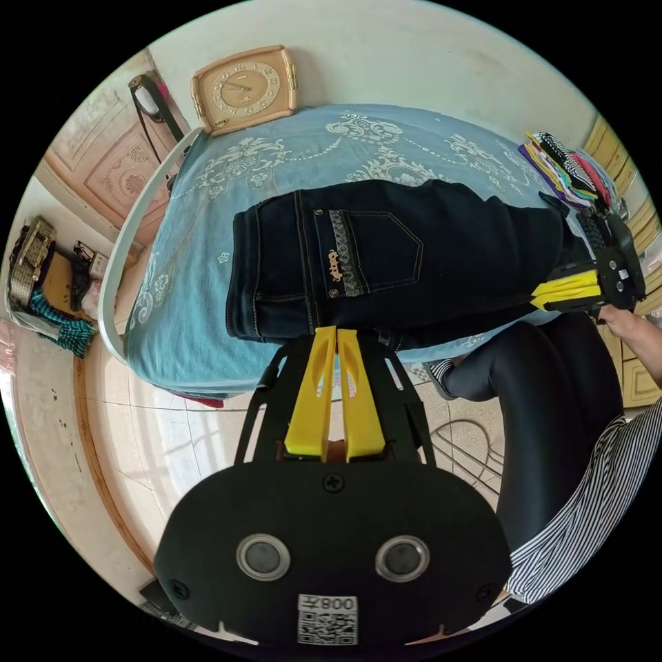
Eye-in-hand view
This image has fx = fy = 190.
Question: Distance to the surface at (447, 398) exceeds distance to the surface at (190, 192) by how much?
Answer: About 30.9cm.

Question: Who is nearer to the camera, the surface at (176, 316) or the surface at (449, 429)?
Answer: The surface at (176, 316).

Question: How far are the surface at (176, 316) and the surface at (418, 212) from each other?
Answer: About 41.4cm.

